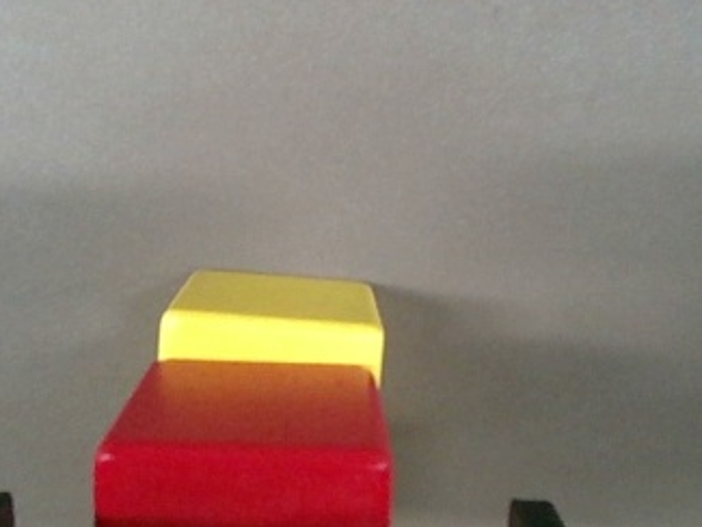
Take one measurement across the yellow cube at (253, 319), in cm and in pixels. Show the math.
Physical size: about 4.9 cm
Endpoints: (167, 310), (382, 334)
Apparent size = sqrt((382 - 167)^2 + (334 - 310)^2) = 216 px
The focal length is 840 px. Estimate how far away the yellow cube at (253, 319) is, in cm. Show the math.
Depth = focal length * physical size / apparent size = 840 * 4.9 / 216 = 19.1 cm
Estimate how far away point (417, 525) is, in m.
0.24
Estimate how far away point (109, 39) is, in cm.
22.8
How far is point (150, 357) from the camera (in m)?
0.24
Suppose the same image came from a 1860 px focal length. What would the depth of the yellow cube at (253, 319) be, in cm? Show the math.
Depth = focal length * physical size / apparent size = 1860 * 4.9 / 216 = 42.2 cm
